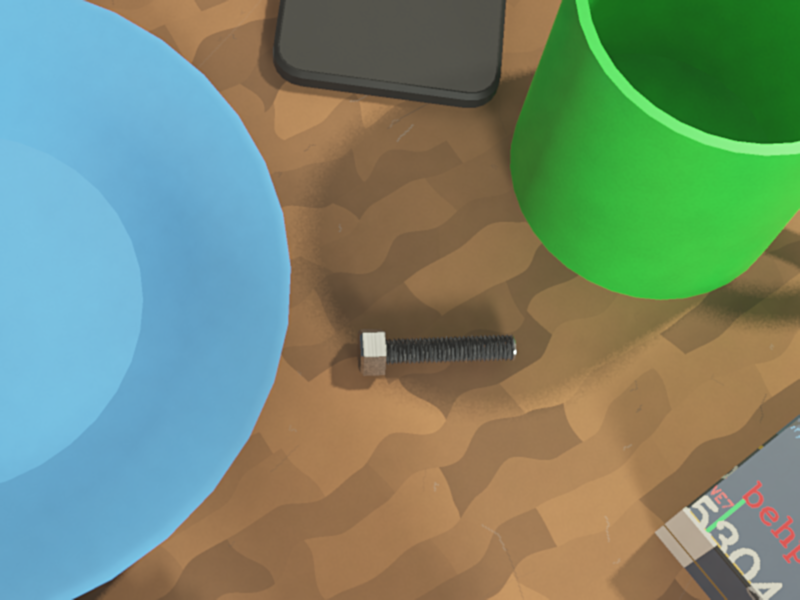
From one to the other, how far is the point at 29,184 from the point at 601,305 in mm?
177

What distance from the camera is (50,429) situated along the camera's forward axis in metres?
0.39

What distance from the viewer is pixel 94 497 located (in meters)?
0.37

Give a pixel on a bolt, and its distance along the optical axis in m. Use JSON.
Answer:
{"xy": [428, 350], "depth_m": 0.401}

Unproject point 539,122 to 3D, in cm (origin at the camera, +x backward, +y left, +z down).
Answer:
(-39.6, -4.0, -5.1)

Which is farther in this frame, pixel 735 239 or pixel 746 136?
pixel 746 136

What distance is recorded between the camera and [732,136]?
0.45 meters

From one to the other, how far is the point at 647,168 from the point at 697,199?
0.054 ft

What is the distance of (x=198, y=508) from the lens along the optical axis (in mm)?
386

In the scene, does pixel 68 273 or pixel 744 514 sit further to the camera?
pixel 68 273

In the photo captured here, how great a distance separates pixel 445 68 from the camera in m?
0.44

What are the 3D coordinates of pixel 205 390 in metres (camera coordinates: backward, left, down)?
(-0.382, 0.054, 0.025)

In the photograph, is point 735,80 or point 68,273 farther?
point 735,80

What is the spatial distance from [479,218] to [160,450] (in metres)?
0.12

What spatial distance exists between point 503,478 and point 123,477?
0.11 metres

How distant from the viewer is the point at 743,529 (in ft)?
1.21

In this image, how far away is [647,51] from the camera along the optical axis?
0.45 meters

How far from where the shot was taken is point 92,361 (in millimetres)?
394
